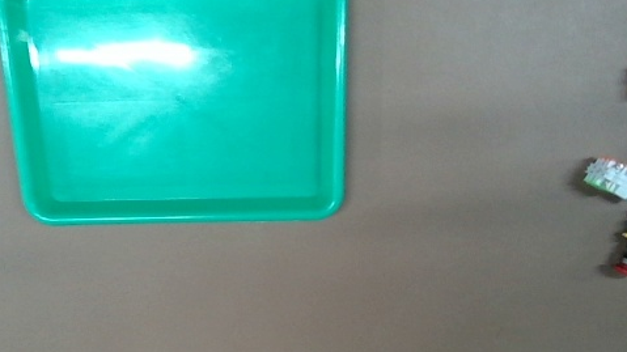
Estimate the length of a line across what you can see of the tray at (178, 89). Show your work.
True size ≈ 33.6 cm
Opposite edges: (8, 94), (345, 89)
Apparent size = √((345 − 8)² + (94 − 89)²) = 337 px
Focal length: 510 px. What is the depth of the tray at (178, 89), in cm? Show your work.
Depth = focal length × true size / apparent size = 510 × 33.6 / 337 = 50.8 cm
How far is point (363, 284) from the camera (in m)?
0.587
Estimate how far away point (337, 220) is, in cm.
56.6
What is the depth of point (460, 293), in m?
0.592
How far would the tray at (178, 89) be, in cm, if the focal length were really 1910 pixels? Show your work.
Depth = focal length × true size / apparent size = 1910 × 33.6 / 337 = 190.4 cm
